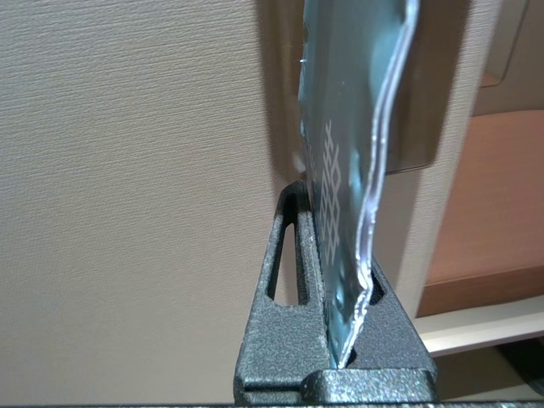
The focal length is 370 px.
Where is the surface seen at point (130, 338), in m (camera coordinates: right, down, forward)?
(-0.093, 0.088, 0.241)

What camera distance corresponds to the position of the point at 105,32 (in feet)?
0.431

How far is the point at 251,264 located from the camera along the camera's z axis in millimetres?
220

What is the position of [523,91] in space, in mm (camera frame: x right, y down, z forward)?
(590, -264, 859)

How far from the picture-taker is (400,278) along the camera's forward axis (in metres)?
0.256

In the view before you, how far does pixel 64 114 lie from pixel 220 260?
0.108 m

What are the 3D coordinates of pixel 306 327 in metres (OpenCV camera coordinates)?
(0.008, 0.027, 0.080)

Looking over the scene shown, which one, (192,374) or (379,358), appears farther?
(192,374)

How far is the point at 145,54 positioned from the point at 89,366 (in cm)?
21.6

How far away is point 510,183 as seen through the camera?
0.665 m

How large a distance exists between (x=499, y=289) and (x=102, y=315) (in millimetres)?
548

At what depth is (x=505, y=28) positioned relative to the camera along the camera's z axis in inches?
29.64

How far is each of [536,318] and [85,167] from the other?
0.651m

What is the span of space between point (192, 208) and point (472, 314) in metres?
0.540

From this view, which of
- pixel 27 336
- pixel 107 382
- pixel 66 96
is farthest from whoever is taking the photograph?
pixel 107 382

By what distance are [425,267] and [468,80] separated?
13.7 cm

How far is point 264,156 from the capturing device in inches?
6.88

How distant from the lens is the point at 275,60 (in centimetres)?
14.3

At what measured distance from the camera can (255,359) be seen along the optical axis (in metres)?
0.073

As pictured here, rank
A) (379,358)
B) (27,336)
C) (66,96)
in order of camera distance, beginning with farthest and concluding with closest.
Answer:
(27,336), (66,96), (379,358)

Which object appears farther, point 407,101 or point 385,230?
point 385,230

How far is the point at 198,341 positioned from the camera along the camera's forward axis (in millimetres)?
259

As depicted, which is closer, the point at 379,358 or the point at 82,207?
the point at 379,358
